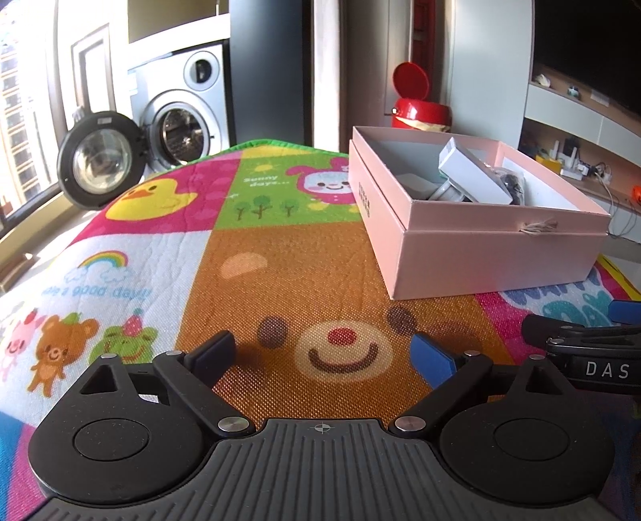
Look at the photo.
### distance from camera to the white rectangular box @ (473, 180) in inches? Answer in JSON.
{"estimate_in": 8.5}

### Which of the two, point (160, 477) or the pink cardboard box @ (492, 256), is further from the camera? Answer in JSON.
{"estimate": "pink cardboard box @ (492, 256)"}

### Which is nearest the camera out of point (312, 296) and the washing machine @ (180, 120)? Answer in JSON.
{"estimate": "point (312, 296)"}

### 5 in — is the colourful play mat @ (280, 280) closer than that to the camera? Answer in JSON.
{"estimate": false}

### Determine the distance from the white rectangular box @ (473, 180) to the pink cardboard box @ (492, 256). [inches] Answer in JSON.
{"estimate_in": 3.2}

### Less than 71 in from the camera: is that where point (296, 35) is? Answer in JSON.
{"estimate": true}

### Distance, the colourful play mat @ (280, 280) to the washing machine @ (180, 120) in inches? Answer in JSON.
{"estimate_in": 57.5}

